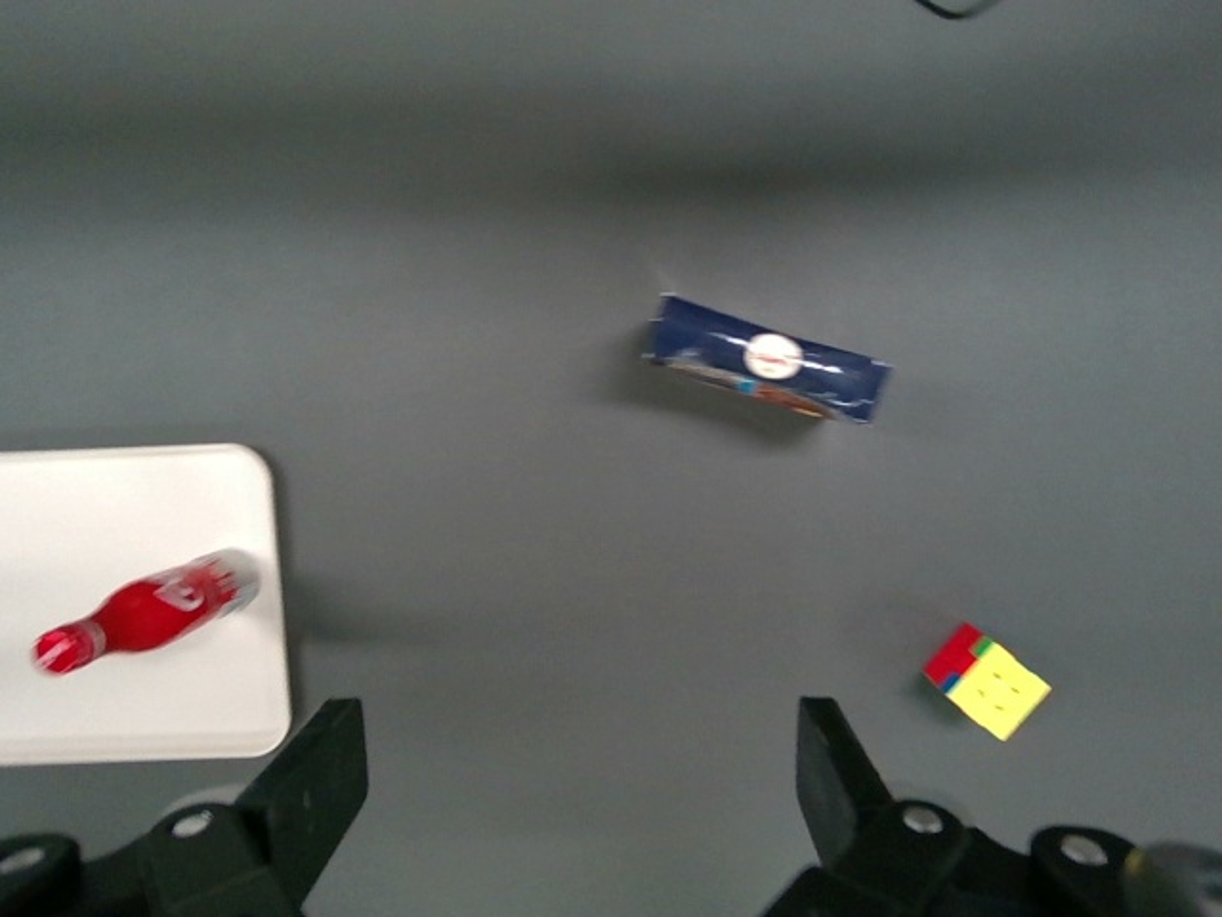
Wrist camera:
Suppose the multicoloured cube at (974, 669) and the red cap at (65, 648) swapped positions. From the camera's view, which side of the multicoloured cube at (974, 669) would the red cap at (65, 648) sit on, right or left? Right.
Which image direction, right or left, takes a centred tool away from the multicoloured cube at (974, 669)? Left.
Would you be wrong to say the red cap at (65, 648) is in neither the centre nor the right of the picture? No.
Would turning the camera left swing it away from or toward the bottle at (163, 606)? Toward.
